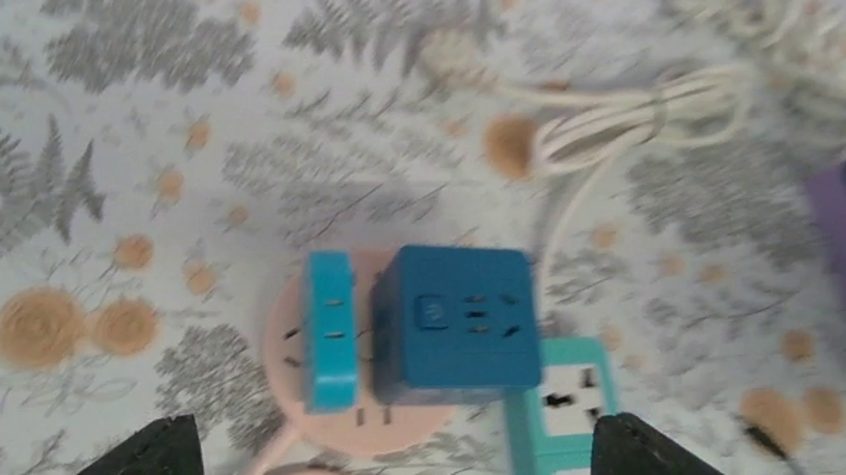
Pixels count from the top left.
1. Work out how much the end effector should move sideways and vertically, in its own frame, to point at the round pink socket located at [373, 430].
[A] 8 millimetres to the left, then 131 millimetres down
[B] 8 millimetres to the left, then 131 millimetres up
[A]
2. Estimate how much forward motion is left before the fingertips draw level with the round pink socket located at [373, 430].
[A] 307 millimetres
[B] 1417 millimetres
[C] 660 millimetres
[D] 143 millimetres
[D]
